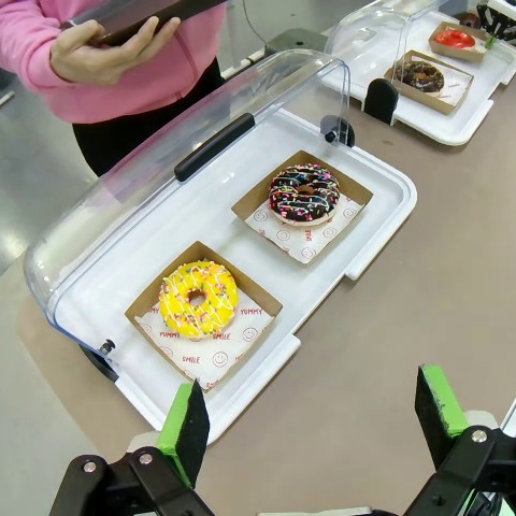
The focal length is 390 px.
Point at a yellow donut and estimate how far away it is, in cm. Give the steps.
Pixel: (196, 280)
Edges: (159, 299), (237, 299)
Span in pixels = 237 − 159 = 78 px
True span ≈ 9.2 cm
Depth = focal length × true span / span in pixels = 390 × 9.2 / 78 = 46.0 cm
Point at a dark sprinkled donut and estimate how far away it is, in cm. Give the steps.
Pixel: (303, 192)
Edges: (269, 194), (339, 194)
Span in pixels = 339 − 269 = 70 px
True span ≈ 9.1 cm
Depth = focal length × true span / span in pixels = 390 × 9.1 / 70 = 50.7 cm
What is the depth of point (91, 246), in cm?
29.8
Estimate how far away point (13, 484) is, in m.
0.922
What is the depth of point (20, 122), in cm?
202.3
